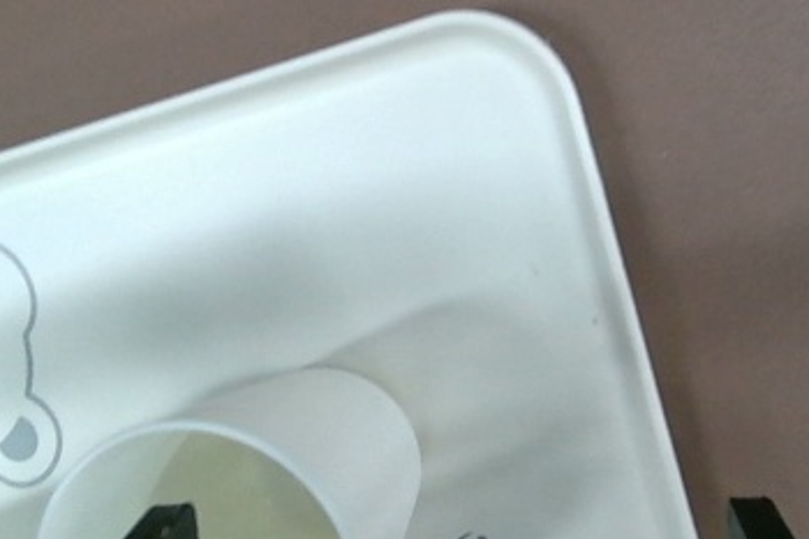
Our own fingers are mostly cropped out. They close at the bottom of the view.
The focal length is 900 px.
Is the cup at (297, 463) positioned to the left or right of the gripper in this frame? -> Going by the photo, left.
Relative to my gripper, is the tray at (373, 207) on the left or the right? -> Easy: left.
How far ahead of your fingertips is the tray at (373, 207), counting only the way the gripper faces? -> 103 millimeters or so.
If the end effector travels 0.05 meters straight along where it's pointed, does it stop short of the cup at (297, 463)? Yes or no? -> No.
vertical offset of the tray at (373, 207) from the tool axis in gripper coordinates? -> The gripper should go 43 millimeters up.
